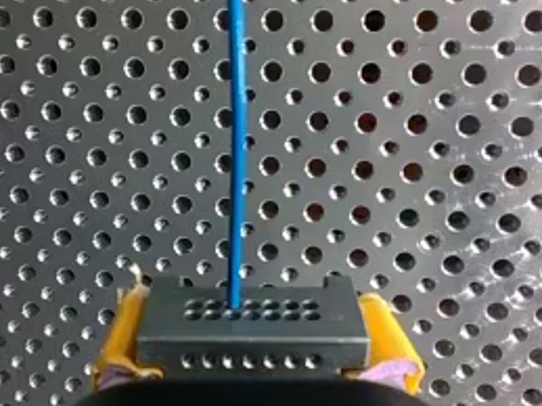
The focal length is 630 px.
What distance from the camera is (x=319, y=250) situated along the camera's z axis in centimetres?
28.9

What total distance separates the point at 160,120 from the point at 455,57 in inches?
4.93

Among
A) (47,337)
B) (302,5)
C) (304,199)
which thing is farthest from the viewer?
(47,337)

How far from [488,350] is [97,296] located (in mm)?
186

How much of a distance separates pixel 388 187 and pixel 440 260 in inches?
1.57

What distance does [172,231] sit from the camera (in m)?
0.290

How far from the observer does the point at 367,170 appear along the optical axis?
27.6 centimetres

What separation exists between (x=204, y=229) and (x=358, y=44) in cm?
10.6

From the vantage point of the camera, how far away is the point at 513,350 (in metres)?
0.284

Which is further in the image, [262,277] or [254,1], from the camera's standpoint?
[262,277]

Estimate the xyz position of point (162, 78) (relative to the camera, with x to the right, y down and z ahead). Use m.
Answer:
(-0.047, -0.054, 0.272)

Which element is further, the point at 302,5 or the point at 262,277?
the point at 262,277

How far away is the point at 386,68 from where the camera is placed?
25.9 centimetres

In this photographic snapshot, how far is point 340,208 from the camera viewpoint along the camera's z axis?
27.7cm

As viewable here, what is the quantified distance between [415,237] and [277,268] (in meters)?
0.063

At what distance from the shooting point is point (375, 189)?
273 mm

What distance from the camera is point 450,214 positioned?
0.273 metres

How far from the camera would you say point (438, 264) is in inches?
10.94

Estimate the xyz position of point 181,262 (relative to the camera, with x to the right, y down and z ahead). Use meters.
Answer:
(-0.042, 0.028, 0.294)

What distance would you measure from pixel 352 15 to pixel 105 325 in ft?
0.607

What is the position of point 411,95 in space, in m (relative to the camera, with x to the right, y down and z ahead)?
(0.057, -0.044, 0.260)

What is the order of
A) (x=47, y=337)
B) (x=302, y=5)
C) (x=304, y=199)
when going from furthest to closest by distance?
(x=47, y=337), (x=304, y=199), (x=302, y=5)

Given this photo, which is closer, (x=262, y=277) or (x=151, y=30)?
(x=151, y=30)
